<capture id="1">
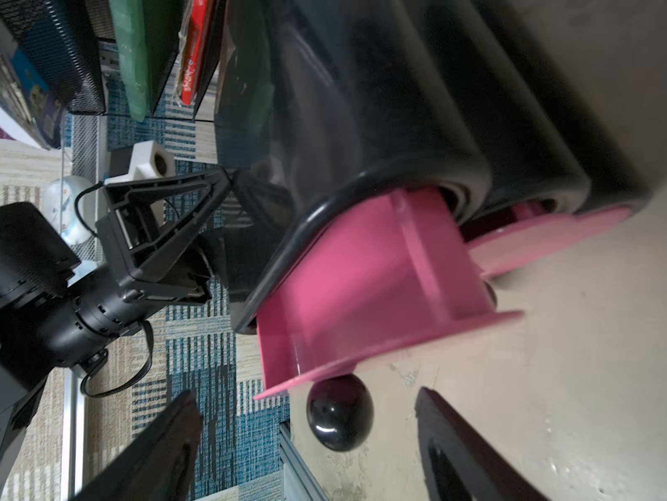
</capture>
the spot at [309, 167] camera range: 9 centimeters
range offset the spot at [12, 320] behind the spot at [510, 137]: 7 centimeters
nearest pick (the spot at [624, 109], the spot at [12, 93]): the spot at [624, 109]
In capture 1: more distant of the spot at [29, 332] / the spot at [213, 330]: the spot at [213, 330]
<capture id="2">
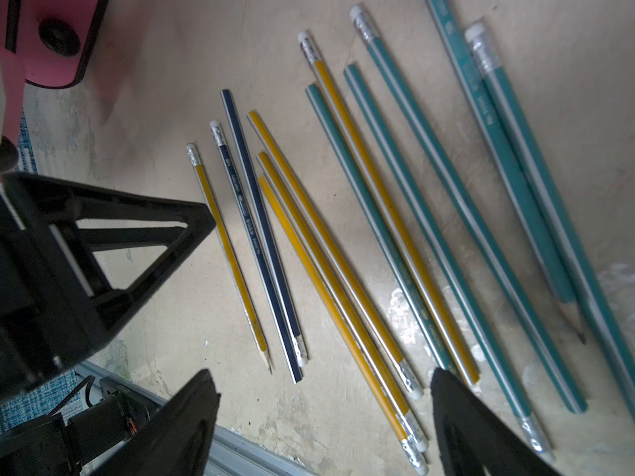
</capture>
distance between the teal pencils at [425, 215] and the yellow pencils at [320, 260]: 7 centimeters
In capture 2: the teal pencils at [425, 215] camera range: 12 centimeters
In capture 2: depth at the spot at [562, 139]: 10 centimeters
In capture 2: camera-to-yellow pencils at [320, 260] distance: 16 centimeters
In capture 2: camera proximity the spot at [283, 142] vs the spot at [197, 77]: the spot at [283, 142]
